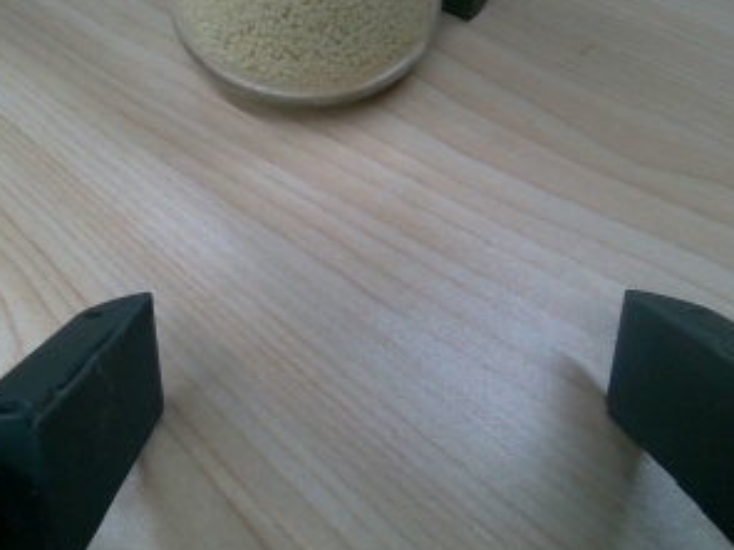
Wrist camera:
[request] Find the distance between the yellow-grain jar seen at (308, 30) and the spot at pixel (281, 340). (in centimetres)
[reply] Measured in 3D, the distance from the yellow-grain jar seen at (308, 30) to the spot at pixel (281, 340) is 6.1 centimetres.
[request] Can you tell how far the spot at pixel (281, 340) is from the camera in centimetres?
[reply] Seen from the camera, the spot at pixel (281, 340) lies at a depth of 9.8 centimetres.
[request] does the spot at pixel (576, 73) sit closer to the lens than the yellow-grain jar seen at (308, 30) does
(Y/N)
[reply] N
